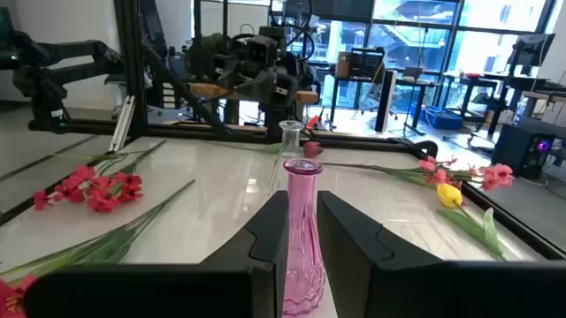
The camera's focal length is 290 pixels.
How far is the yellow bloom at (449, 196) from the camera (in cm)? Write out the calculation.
Physical size ≈ 4.0 cm
Edge pixels: (449, 185), (449, 207)
Size in the image = 207 - 185 = 22 px
Distance = focal length * physical size / size in the image = 290 * 4.0 / 22 = 52.7 cm
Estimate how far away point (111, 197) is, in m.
0.420
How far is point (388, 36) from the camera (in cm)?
469.5
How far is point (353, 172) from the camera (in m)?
0.632
